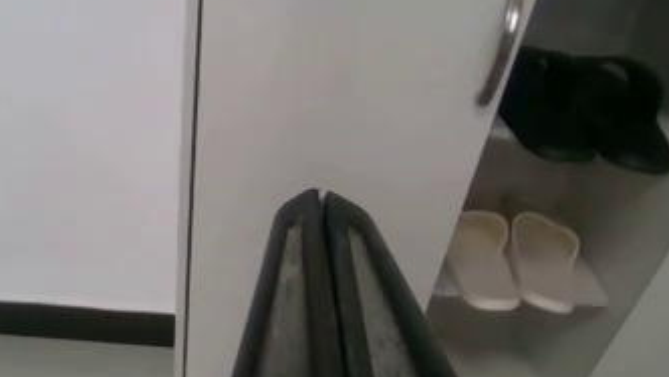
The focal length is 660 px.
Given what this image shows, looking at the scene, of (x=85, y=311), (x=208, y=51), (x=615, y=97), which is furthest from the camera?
(x=85, y=311)

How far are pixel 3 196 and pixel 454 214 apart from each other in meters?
0.615

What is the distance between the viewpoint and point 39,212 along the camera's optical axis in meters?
0.880

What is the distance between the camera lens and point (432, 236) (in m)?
0.616

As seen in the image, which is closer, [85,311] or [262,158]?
[262,158]

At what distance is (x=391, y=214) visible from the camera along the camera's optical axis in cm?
59.3

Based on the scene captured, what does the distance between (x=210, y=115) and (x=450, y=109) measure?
19.0 centimetres

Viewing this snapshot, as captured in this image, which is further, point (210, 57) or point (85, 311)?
point (85, 311)

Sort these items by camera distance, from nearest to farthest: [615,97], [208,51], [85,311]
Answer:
[208,51] < [615,97] < [85,311]

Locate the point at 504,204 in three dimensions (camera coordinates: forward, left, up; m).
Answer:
(0.913, -0.226, -0.023)

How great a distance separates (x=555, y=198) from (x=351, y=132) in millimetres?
497

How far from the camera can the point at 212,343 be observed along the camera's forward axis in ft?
2.159

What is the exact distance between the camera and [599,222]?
82.8 centimetres

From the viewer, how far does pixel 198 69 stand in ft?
1.607

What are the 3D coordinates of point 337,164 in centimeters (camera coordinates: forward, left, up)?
(55.5, -0.1, 2.0)

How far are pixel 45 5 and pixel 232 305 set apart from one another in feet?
1.345

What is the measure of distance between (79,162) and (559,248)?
0.615 metres

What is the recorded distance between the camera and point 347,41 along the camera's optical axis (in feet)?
1.631

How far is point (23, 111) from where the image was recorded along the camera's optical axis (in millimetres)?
800

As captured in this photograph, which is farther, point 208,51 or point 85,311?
point 85,311

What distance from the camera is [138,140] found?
0.835 metres

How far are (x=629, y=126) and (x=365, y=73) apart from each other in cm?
29.4

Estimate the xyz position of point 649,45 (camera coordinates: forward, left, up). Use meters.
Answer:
(0.781, -0.346, 0.156)
